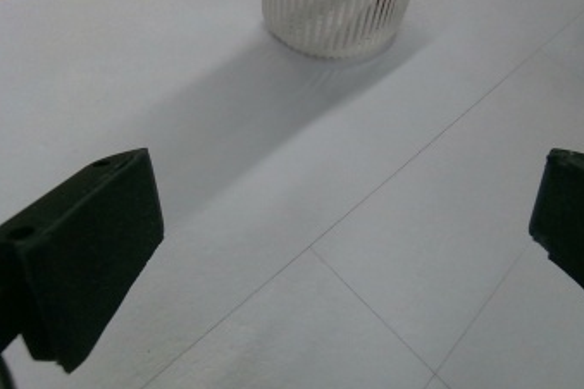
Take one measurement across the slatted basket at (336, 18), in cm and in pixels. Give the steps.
Real size: about 10.8 cm
Opposite edges: (266, 24), (400, 24)
Apparent size = 400 - 266 = 134 px
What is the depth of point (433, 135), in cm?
27.4
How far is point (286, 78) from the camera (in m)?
0.28
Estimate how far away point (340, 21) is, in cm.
26.6
